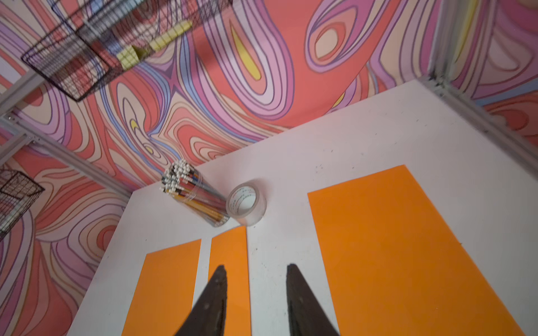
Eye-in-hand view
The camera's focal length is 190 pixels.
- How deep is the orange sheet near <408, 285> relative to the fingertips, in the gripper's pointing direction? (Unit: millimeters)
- 128 millimeters
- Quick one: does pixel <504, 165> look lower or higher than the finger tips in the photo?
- higher
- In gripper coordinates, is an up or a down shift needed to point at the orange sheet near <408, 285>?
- down
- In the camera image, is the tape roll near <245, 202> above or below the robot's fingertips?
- above
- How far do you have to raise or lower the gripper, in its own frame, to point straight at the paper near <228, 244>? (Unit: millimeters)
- 288 millimeters down
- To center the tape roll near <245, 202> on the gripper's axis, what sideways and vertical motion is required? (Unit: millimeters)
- 44 millimeters to the left / 229 millimeters down
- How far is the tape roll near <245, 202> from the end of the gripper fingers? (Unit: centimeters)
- 43.7 centimeters
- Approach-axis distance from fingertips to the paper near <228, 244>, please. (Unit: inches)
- 11.2 inches
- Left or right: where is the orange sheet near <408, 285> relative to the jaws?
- right
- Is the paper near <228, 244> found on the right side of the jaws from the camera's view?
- no
